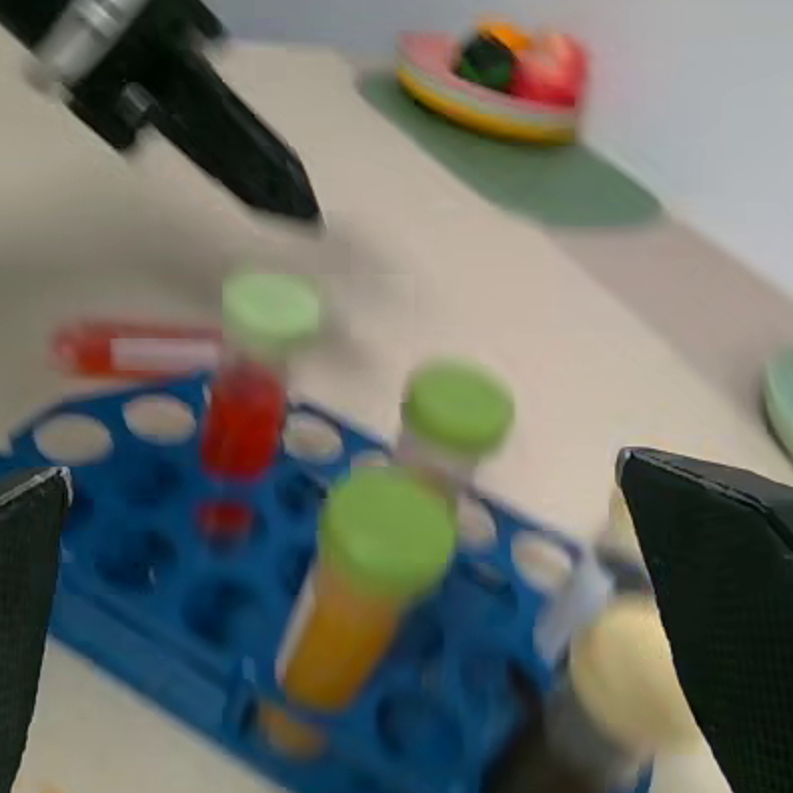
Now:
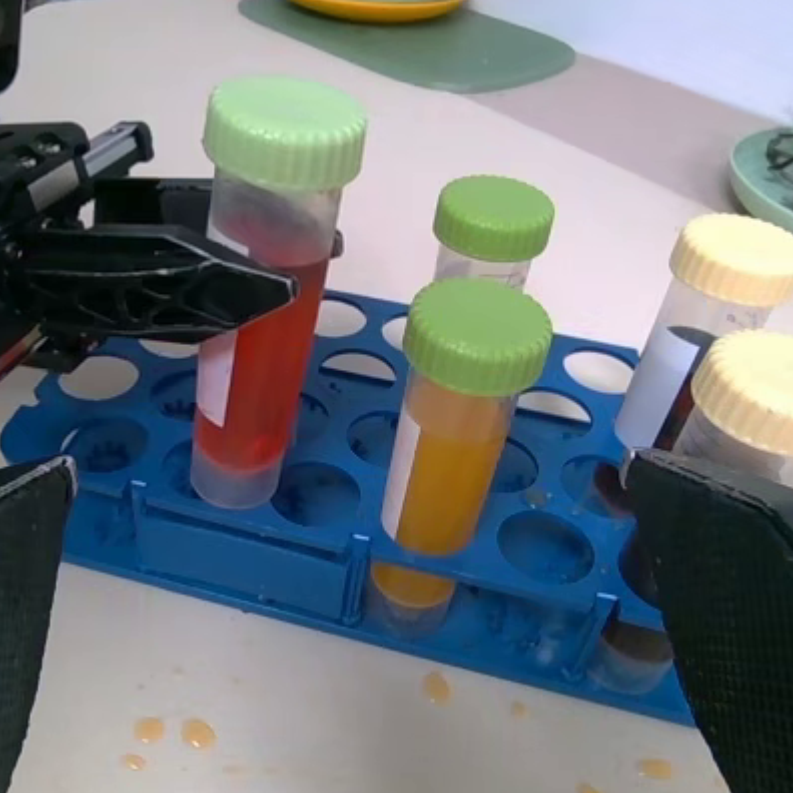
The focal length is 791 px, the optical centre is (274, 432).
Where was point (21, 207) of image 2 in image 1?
moved
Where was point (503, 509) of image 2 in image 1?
[393, 683]
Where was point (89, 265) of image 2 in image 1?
moved
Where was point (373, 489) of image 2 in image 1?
[279, 626]
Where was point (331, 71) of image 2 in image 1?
[421, 172]
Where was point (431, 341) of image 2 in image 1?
[338, 528]
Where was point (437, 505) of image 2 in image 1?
[321, 666]
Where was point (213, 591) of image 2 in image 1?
[114, 672]
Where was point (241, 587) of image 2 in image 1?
[139, 677]
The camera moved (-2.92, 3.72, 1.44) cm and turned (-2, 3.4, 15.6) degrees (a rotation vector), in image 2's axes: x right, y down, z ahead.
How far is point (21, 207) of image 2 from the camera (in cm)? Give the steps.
Match in image 1: it moved, so can't triangulate
Estimated depth ≈ 20.7 cm
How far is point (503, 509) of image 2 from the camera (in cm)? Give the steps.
Match in image 1: (393, 683)
Lens distortion: small
With the camera's turn undone = (393, 683) rotated by (2, -3.4, -15.6) degrees = (403, 617)
Disparity in y = 617 - 509 = 108 px
Pixels from centre = 617 - 432 = 185 px
Depth = (focal length × move down - pixels from centre × move ahead) / disparity = (791 × 3.72 - 185 × 1.44) / 108 = (2942.52 - 266.4) / 108 = 2676.12 / 108 = 24.8 cm
